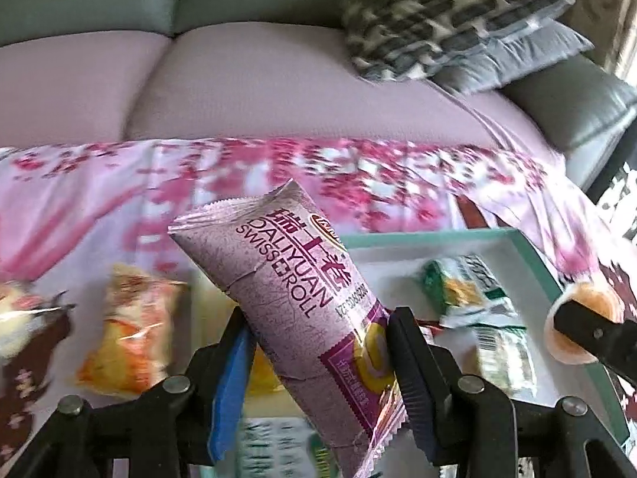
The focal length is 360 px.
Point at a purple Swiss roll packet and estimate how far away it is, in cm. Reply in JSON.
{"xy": [302, 313], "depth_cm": 9.8}
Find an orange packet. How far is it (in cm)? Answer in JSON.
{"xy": [131, 337], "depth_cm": 17.8}
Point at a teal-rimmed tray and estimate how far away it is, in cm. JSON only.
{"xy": [536, 257], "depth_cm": 29.6}
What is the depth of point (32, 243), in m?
0.243
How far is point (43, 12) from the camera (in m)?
0.614
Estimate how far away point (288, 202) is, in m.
0.117
